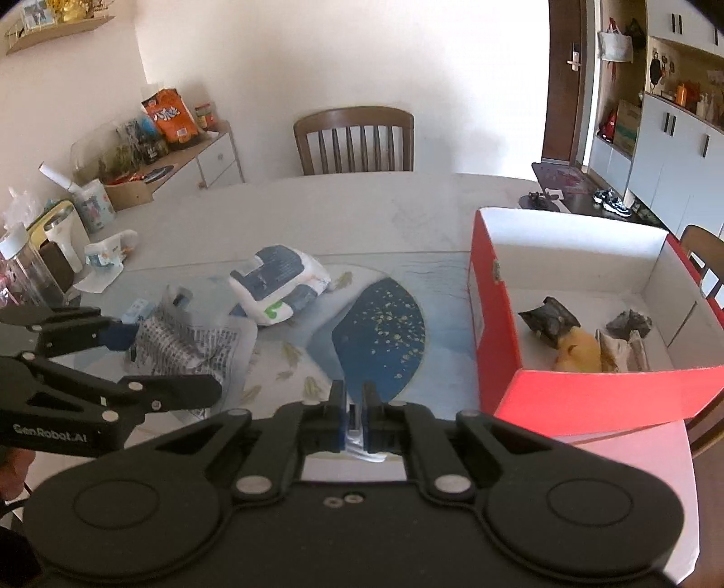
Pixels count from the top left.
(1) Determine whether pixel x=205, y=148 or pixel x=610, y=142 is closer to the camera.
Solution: pixel x=205, y=148
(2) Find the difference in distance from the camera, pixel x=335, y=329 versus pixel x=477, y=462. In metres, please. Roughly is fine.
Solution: 0.31
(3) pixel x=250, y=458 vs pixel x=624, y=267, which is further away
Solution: pixel x=624, y=267
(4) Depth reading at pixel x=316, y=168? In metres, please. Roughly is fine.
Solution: 1.28
